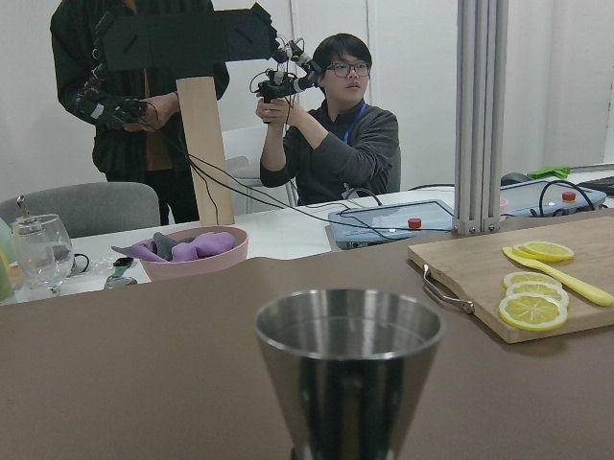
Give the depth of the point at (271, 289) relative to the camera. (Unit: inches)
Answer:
Somewhere near 22.5 in.
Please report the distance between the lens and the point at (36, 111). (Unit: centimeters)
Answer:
Looks like 216.4 cm.
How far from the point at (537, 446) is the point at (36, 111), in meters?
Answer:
Roughly 2.486 m.
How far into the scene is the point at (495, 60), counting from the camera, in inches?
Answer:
Somewhere near 24.1 in.
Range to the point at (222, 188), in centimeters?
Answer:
Somewhere near 120.4 cm.
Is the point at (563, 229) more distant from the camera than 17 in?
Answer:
yep
